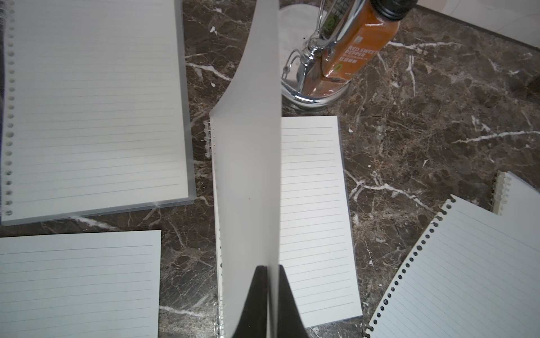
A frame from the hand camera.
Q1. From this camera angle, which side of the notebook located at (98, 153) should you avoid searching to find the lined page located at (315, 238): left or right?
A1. left

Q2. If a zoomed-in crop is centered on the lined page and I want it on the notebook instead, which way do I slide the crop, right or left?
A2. left

